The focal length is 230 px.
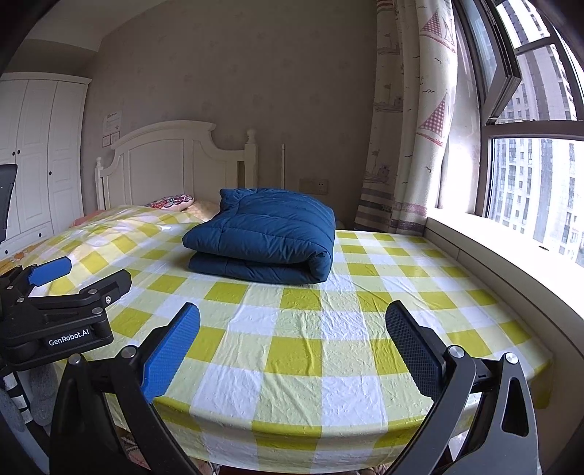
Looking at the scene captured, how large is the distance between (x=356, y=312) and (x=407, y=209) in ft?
1.591

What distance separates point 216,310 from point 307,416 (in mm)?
189

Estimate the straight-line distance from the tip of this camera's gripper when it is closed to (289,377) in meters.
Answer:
0.113

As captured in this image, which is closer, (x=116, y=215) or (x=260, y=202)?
(x=260, y=202)

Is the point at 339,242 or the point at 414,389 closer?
the point at 414,389

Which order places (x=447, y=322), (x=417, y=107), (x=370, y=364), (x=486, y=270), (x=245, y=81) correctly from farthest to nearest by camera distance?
1. (x=245, y=81)
2. (x=417, y=107)
3. (x=486, y=270)
4. (x=447, y=322)
5. (x=370, y=364)

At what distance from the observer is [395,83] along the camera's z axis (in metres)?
0.826

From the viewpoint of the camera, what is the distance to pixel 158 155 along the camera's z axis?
4.271 feet

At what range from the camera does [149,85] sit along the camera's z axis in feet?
3.864

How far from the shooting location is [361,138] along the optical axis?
3.981 ft

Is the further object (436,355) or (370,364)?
(370,364)

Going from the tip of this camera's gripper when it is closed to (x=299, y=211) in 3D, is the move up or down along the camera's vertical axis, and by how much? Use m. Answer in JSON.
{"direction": "up", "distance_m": 0.092}

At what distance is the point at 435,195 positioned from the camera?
609mm

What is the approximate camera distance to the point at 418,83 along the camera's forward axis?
0.511 meters

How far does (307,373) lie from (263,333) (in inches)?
3.06

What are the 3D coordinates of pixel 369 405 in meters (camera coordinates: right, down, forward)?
(0.068, 0.146, 0.154)

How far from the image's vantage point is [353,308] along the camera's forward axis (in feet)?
0.985

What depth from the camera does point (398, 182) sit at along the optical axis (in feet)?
2.223

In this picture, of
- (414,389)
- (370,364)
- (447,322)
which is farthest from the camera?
(447,322)

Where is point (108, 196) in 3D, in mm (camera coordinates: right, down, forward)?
(-1600, -389, 1429)

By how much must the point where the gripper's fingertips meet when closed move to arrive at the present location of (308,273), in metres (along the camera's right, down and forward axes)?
(0.022, 0.014, 0.220)

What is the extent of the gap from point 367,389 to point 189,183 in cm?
150.1

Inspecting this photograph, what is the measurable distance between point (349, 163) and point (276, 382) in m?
1.294

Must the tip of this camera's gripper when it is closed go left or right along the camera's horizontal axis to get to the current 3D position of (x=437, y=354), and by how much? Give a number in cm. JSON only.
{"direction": "right", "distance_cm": 5.1}

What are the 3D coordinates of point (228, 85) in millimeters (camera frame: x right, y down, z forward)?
(-426, -1018, 1174)

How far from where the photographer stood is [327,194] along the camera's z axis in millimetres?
1348

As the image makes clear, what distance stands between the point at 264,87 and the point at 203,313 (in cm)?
138.3
